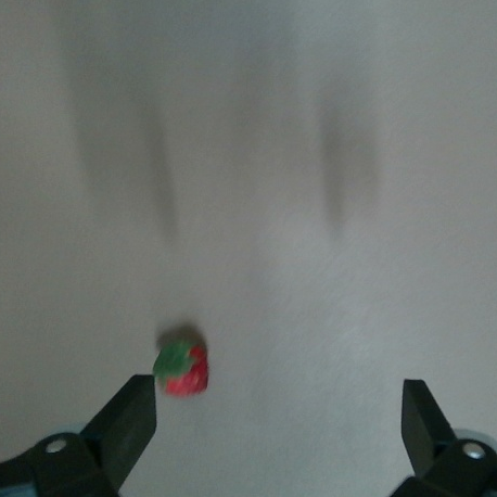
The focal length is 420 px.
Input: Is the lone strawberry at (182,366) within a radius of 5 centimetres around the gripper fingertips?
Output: No.
